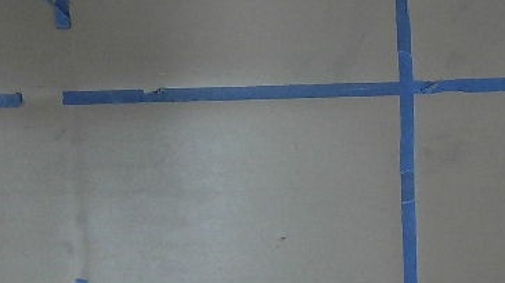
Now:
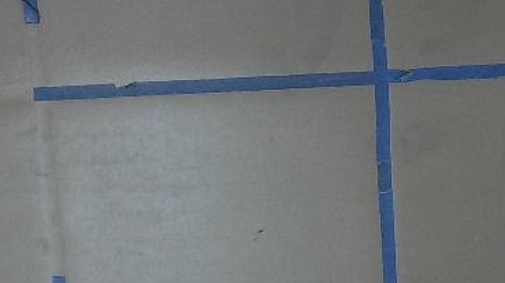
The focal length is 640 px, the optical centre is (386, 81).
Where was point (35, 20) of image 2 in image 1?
[66, 25]
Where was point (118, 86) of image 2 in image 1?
[146, 91]
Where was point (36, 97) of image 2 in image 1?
[65, 101]
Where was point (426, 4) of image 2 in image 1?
[453, 17]
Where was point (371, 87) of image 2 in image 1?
[396, 98]
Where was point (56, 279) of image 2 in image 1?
[79, 282]
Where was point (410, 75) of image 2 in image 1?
[435, 86]
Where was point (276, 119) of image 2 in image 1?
[301, 127]
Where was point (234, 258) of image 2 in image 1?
[256, 265]
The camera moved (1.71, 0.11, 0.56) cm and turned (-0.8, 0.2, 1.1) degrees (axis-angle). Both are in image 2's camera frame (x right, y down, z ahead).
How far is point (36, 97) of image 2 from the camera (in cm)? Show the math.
Same point in image 1: (65, 101)
Lens distortion: small
Without the rotation = (65, 101) rotated by (0.8, -0.2, -1.1) degrees = (63, 98)
Disparity in x = 63 - 36 = 27 px
Pixels from centre = 63 - 386 = -323 px
Depth = (focal length * move right - pixels from centre * move ahead) / disparity = (640 * 1.71 - (-323) * 0.56) / 27 = (1094.4 - (-180.88)) / 27 = 1275.28 / 27 = 47.2 cm
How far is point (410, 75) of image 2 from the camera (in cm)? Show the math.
Same point in image 1: (435, 86)
Lens distortion: small
Without the rotation = (435, 86) rotated by (0.8, -0.2, -1.1) degrees = (433, 76)
Disparity in x = 433 - 410 = 23 px
Pixels from centre = 433 - 386 = 47 px
Depth = (focal length * move right - pixels from centre * move ahead) / disparity = (640 * 1.71 - 47 * 0.56) / 23 = (1094.4 - 26.32) / 23 = 1068.08 / 23 = 46.4 cm
